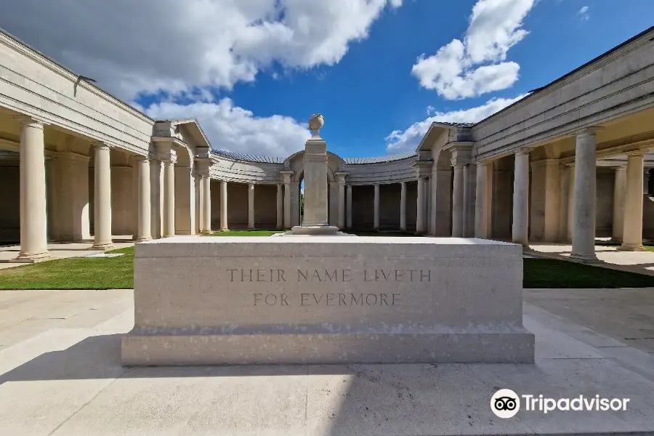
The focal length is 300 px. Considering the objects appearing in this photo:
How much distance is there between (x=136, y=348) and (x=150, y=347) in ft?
0.60

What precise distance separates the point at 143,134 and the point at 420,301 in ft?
78.2

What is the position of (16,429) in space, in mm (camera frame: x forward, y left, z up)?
(2914, 3008, -2051)

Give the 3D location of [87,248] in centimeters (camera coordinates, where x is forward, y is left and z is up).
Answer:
(1850, 1472, -185)

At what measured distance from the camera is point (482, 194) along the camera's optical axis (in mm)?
22547

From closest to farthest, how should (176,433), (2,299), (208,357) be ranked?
(176,433)
(208,357)
(2,299)

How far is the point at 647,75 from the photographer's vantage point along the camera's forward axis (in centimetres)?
1139

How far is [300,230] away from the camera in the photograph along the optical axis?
9.68 m

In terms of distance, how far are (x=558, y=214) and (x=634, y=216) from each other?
17.8 feet

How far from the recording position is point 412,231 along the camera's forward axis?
136 feet

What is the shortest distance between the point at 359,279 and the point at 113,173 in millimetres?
30712

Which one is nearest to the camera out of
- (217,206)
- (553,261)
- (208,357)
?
(208,357)

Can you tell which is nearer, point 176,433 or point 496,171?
point 176,433

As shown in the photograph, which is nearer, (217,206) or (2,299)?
(2,299)

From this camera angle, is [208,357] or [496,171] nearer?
[208,357]

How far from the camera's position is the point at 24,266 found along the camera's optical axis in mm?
12797

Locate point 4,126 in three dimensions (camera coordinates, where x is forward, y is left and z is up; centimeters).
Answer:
(1898, 2033, 575)

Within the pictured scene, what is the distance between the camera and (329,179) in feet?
142

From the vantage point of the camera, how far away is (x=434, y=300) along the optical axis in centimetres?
423

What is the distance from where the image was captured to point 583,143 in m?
14.2

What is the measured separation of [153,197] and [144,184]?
6.15 ft

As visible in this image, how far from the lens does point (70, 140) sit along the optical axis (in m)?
21.8

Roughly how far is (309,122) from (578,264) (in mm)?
14126
